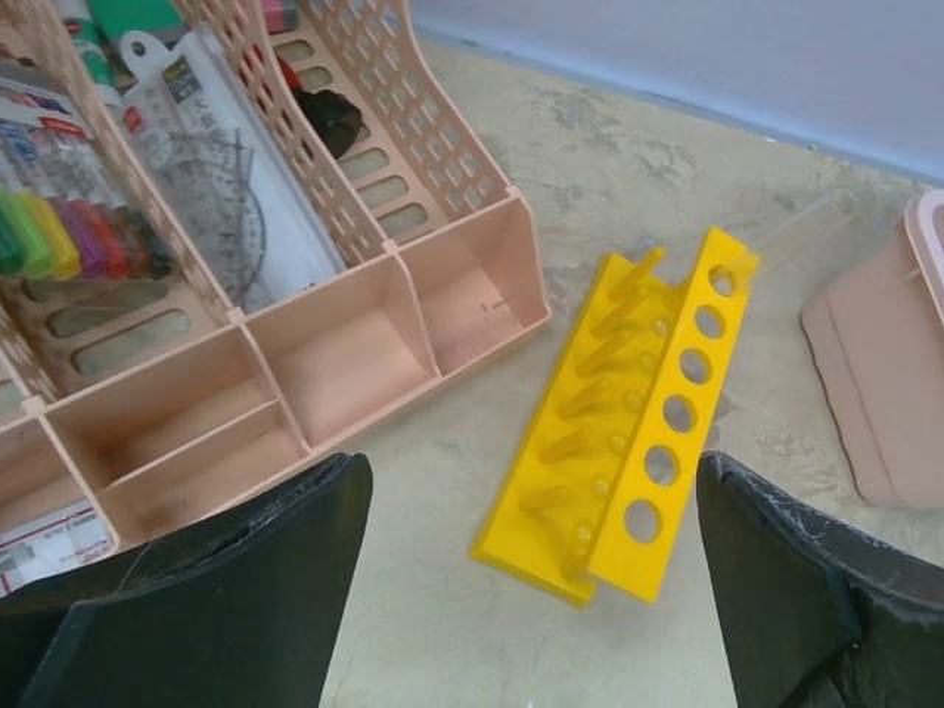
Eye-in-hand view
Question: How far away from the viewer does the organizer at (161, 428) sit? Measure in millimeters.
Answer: That's 324 millimeters.

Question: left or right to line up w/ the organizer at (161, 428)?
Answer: The answer is left.

